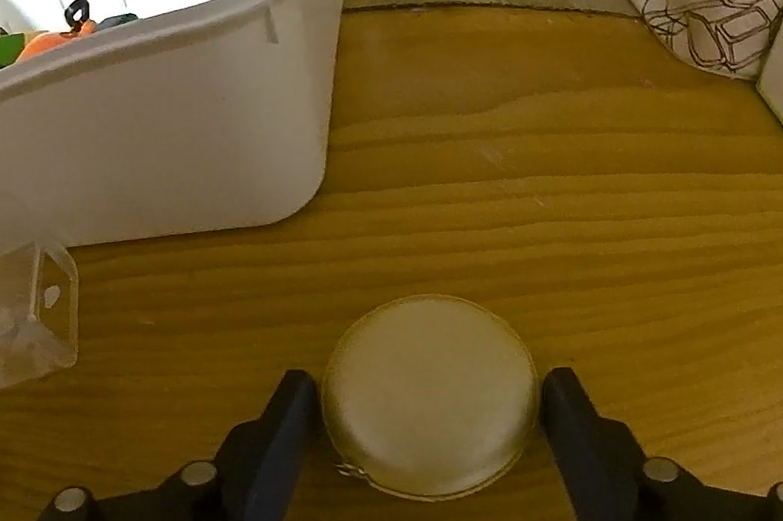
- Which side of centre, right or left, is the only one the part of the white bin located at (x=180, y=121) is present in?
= left
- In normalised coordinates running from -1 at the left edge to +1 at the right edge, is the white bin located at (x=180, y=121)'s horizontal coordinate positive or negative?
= negative
